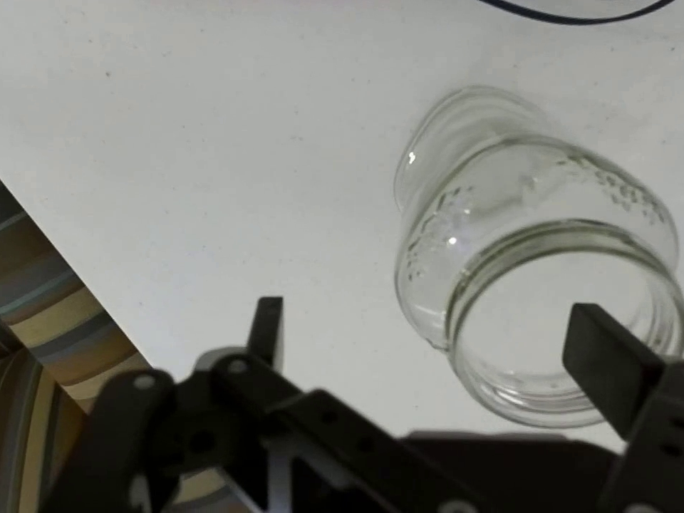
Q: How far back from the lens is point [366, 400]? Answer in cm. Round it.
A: 37 centimeters
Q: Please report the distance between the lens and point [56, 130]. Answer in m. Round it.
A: 0.30 meters
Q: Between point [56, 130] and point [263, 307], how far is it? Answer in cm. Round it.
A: 23 centimeters
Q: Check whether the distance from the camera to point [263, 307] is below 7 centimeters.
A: no
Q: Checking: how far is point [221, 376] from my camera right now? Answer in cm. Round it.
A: 11 centimeters
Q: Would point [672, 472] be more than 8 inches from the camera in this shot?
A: no
